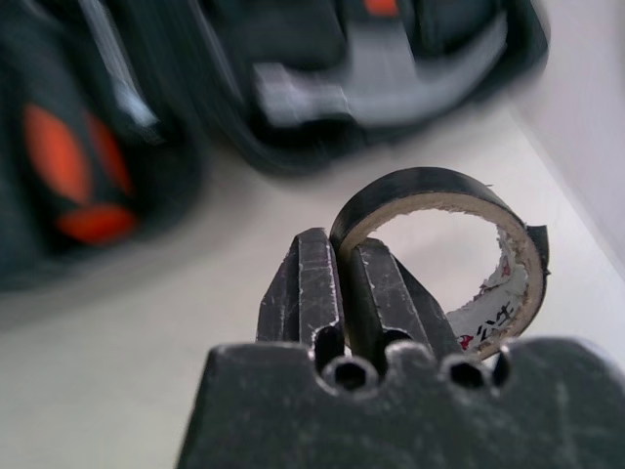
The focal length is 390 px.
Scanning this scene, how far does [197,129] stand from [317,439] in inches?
5.99

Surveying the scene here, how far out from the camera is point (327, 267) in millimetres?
78

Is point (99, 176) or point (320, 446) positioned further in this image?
point (99, 176)

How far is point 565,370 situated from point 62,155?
171 mm

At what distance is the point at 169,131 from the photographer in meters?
0.170

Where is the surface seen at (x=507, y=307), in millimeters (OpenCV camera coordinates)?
(55, 21, 105)

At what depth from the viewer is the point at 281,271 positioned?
0.081 m

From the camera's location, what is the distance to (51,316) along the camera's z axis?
0.168 meters

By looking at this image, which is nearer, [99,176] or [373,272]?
[373,272]

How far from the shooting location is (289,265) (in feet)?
0.270

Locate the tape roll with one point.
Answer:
[444,245]

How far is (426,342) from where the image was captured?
61 mm

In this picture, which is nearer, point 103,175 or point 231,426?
point 231,426

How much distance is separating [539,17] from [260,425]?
0.250 m

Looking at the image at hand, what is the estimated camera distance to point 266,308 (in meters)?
0.071

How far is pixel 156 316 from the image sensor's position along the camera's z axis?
17.1cm

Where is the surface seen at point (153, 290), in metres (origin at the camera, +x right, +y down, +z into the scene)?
(-0.069, 0.026, 0.173)

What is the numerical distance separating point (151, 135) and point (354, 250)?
11.8cm
